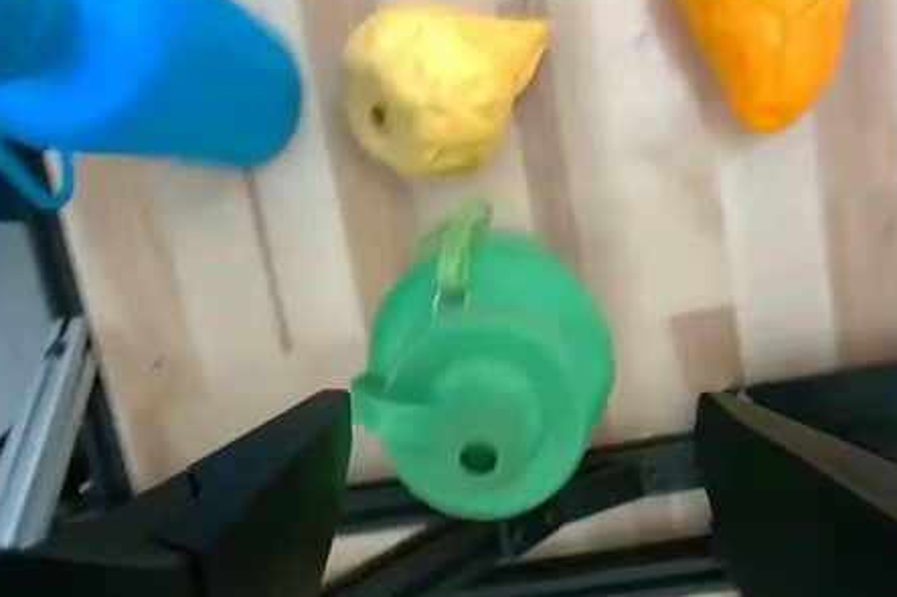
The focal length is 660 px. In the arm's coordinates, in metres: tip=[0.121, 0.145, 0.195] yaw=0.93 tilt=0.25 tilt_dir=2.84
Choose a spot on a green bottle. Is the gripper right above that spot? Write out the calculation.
Green bottle: pixel (488, 377)
Where the gripper would land: (525, 378)
Error right in the image ~ -0.008 m
Error up in the image ~ 0.000 m
Image right, in the arm's axes = (cos(yaw), sin(yaw)) = (cos(0.93), sin(0.93)) = (0.598, 0.802)
Image up, in the arm's axes = (-sin(yaw), cos(yaw)) = (-0.802, 0.598)
Move = error right * image right + error up * image up = -0.008 * (0.598, 0.802) + 0.000 * (-0.802, 0.598) = (-0.005, -0.006) m
Goal = tip + move = (0.121, 0.145) + (-0.005, -0.006) = (0.116, 0.139) m
Length of the move = sqrt((-0.005)**2 + (-0.006)**2) = 0.008 m
Lined up (within 0.02 m)? 0.008 < 0.02, so yes
